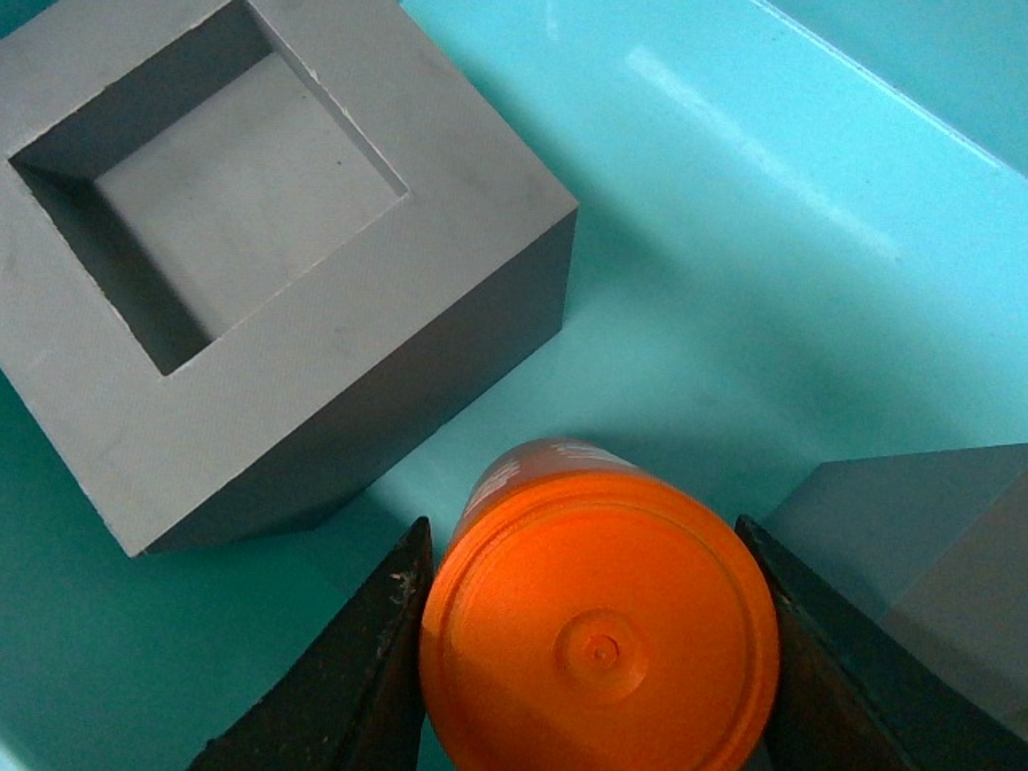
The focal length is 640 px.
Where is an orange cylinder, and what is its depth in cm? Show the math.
Pixel: (601, 633)
Edge pixels: (428, 604), (771, 604)
Size in the image = 771 - 428 = 343 px
True size ≈ 4.3 cm
Distance = focal length × true size / size in the image = 640 × 4.3 / 343 = 8.0 cm
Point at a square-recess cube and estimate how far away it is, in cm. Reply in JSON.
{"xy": [283, 244], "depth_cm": 11.8}
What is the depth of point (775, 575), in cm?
8.3
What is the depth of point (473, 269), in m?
0.103
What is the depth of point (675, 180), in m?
0.188
